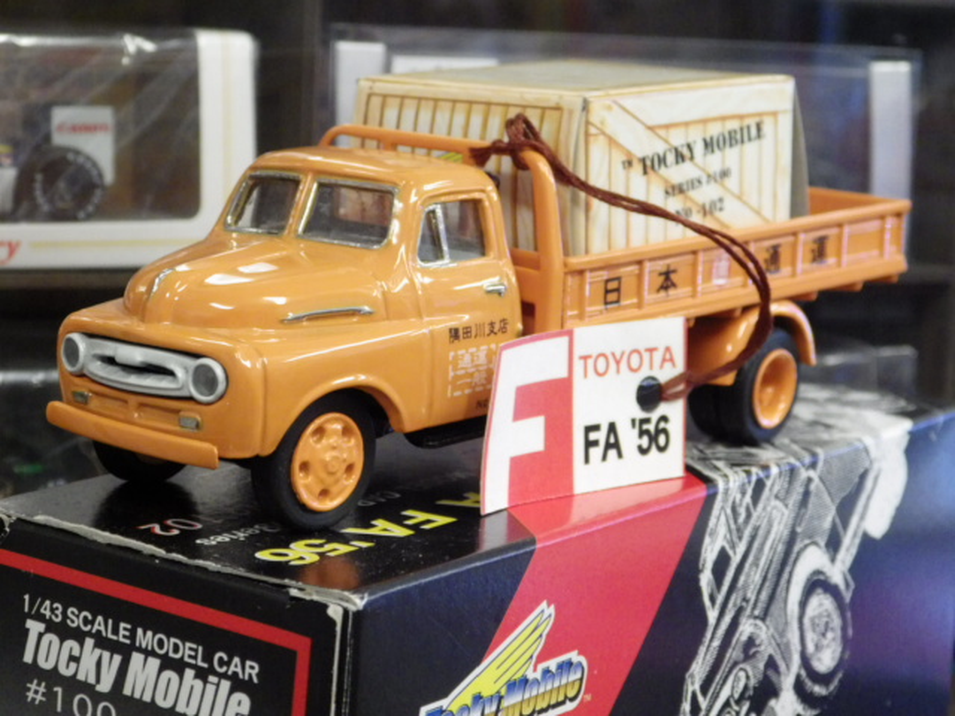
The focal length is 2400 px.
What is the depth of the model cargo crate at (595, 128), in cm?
40.0
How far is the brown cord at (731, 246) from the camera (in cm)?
38.2
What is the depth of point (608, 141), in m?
0.384
